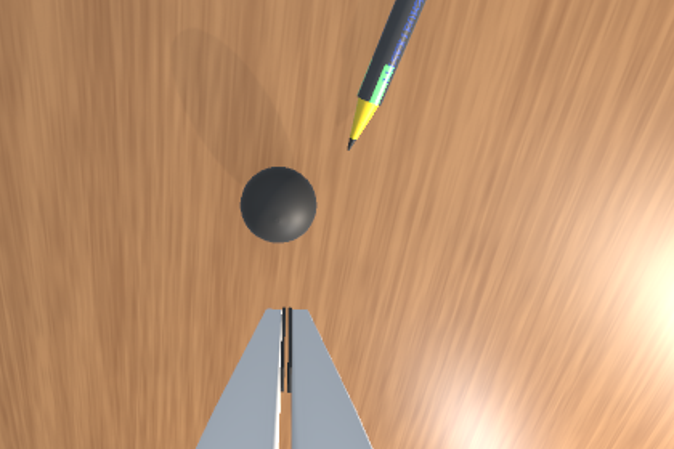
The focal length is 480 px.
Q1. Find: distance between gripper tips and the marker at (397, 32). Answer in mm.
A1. approx. 157 mm

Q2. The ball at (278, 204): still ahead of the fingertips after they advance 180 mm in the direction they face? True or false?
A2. false

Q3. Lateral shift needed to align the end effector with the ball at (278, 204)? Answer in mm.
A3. left 5 mm

